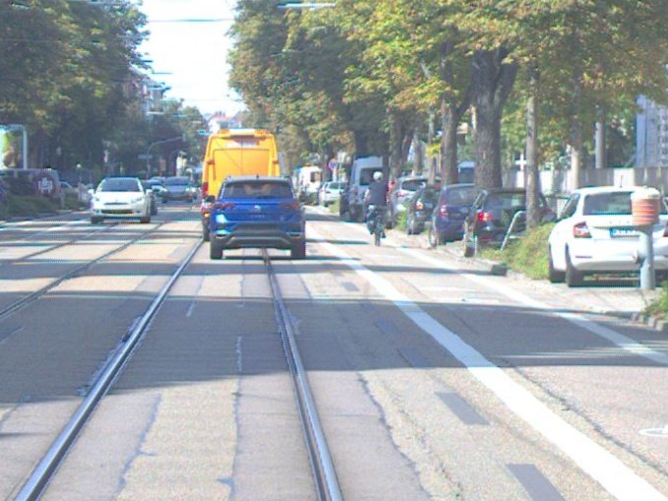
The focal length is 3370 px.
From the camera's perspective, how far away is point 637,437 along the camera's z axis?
2075 cm

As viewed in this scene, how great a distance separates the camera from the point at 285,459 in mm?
18692

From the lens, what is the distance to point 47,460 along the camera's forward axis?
60.3 feet

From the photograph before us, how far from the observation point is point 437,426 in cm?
2134

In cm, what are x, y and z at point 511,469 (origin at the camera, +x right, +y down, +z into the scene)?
(96, 117, 1823)

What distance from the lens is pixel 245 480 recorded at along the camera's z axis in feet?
56.8

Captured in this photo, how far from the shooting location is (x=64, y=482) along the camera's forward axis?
1708 cm

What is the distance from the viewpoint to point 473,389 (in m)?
24.9

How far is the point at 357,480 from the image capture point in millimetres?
17336

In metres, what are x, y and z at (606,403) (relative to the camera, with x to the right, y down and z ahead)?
(1.90, 1.06, 23.59)

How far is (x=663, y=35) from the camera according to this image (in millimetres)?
55396

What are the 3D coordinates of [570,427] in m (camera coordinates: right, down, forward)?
(1.50, 1.12, 21.51)
